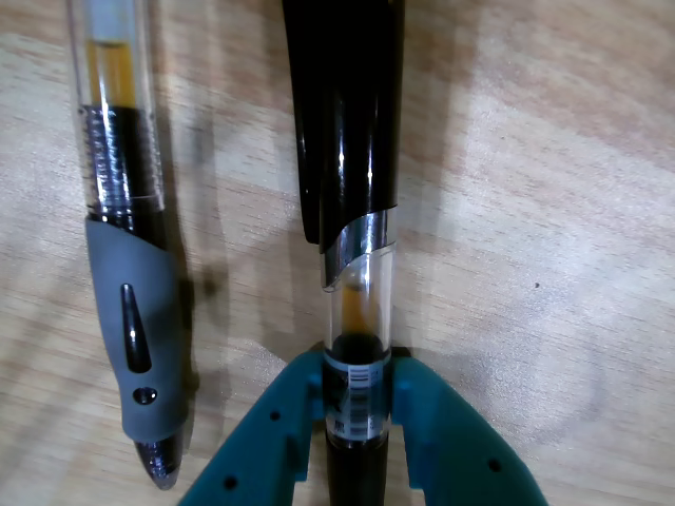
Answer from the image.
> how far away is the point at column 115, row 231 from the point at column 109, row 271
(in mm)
11
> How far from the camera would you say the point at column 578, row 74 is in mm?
96
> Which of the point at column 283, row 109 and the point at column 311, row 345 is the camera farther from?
point at column 311, row 345
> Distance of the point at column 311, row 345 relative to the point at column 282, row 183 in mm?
58
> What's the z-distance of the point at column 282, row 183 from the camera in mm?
108
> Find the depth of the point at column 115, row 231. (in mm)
95
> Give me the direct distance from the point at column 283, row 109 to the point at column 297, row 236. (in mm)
37
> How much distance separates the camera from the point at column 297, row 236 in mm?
115
